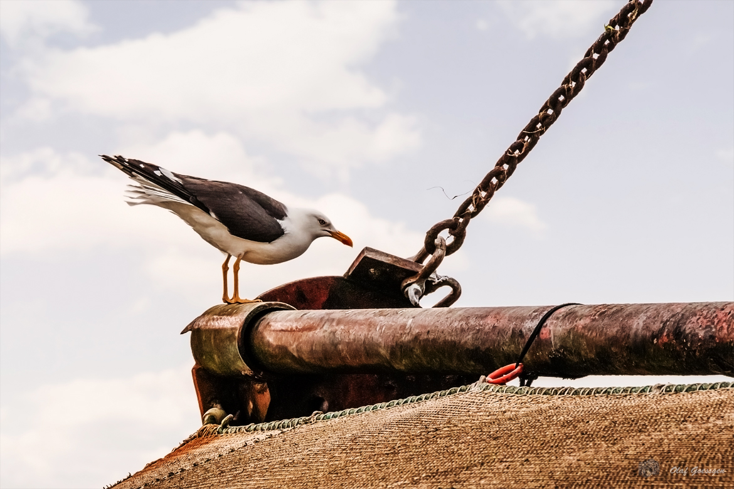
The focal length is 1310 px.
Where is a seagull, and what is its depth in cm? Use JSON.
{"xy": [228, 216], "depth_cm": 264.9}
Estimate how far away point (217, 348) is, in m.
2.511
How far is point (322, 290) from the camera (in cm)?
270.1
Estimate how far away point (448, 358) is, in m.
2.108
